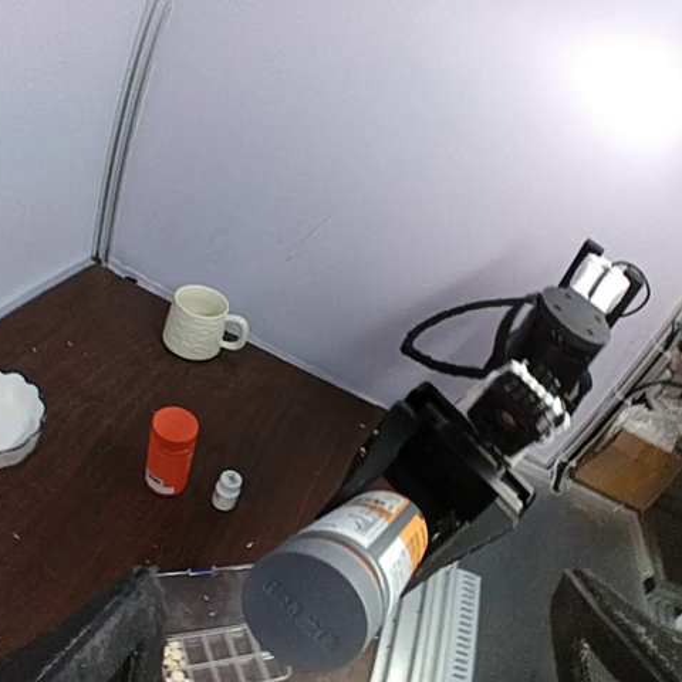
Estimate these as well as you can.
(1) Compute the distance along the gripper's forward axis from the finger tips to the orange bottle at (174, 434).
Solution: The axial distance from the jaws to the orange bottle at (174, 434) is 13.3 in.
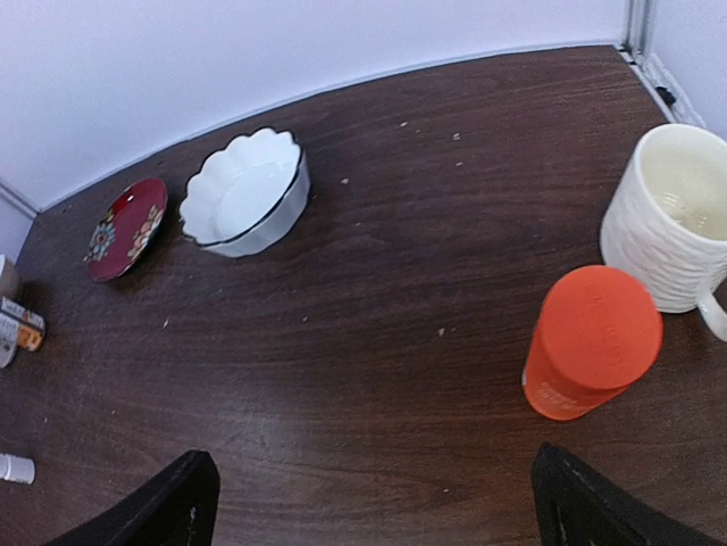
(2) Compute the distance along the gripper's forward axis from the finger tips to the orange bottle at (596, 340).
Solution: The axial distance from the jaws to the orange bottle at (596, 340) is 1.7 in.
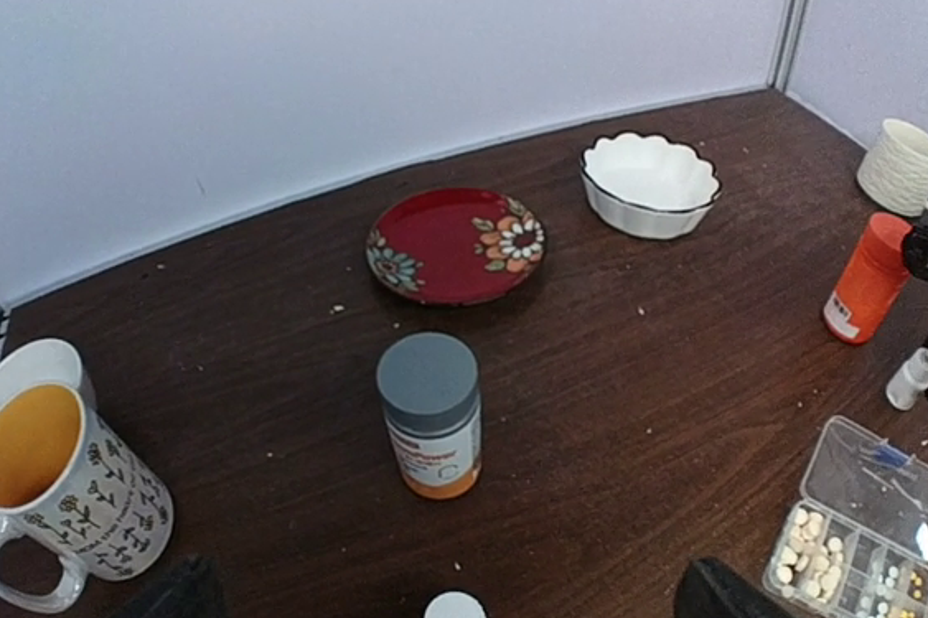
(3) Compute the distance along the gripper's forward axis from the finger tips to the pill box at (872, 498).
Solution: The axial distance from the jaws to the pill box at (872, 498) is 6.3 in.
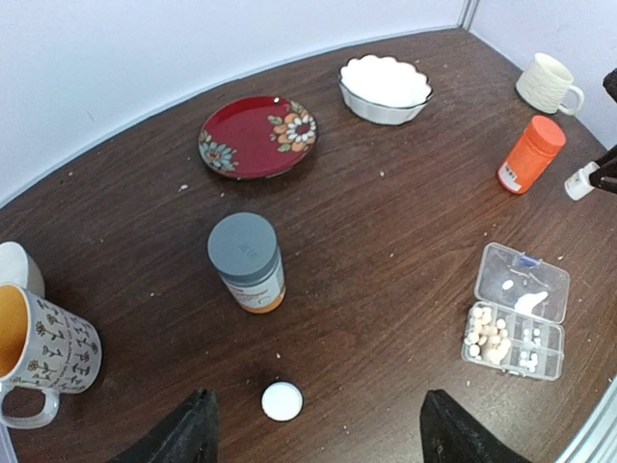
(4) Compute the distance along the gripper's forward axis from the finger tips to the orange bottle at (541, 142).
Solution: The axial distance from the jaws to the orange bottle at (541, 142) is 10.8 in.
